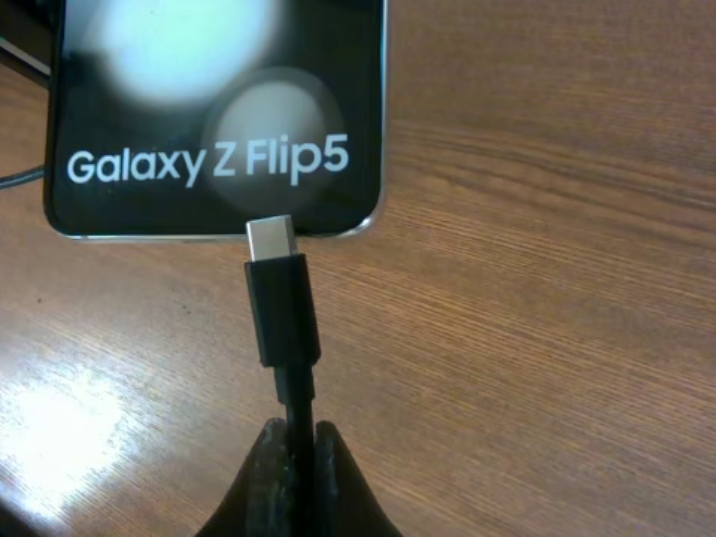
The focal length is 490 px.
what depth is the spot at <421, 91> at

31.3 cm

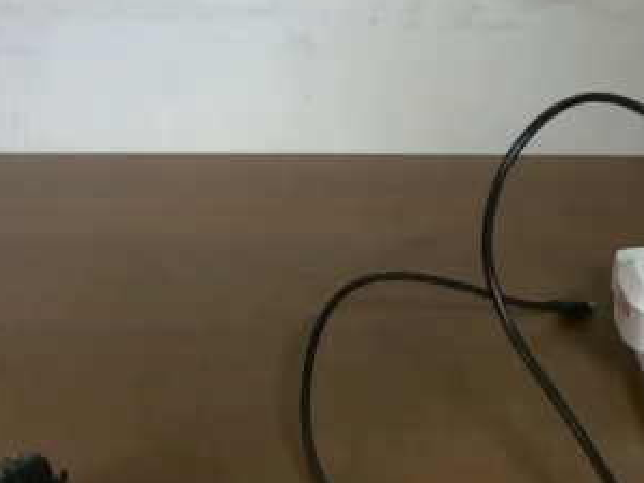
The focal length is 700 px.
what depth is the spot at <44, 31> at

60.6 cm

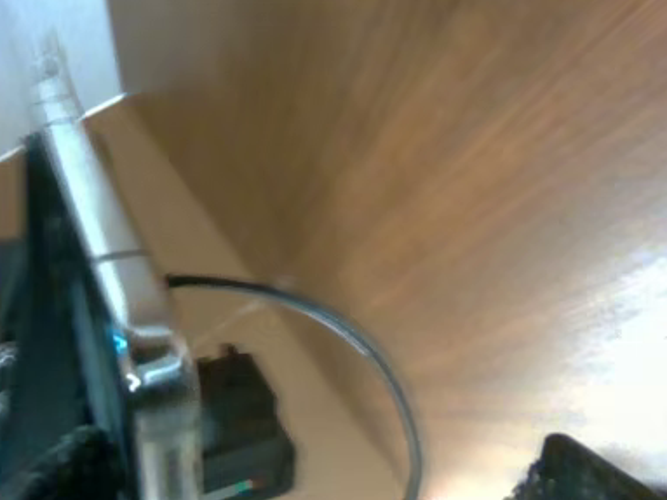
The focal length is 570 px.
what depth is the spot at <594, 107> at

25.1 cm

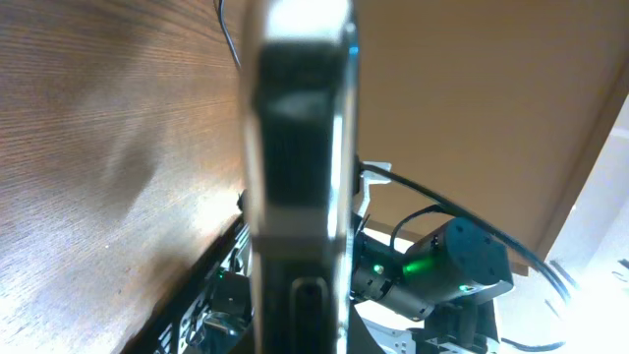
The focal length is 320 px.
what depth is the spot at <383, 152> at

91.0 cm

